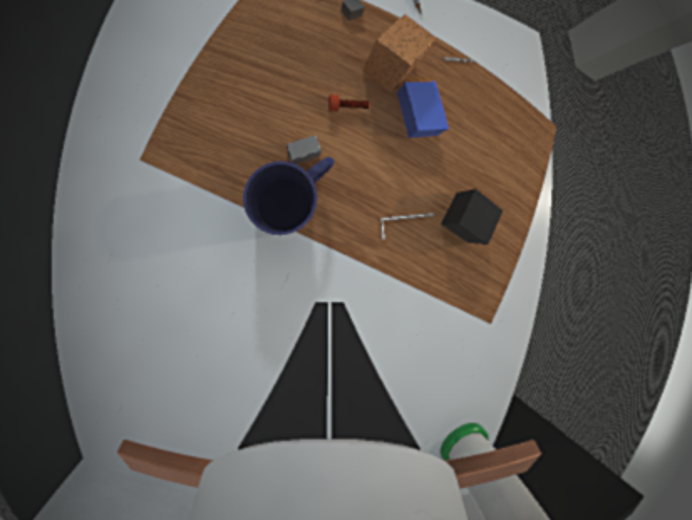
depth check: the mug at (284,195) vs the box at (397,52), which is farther mug
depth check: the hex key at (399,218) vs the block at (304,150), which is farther hex key
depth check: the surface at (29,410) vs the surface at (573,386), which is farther surface at (573,386)
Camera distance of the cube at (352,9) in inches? 12.8
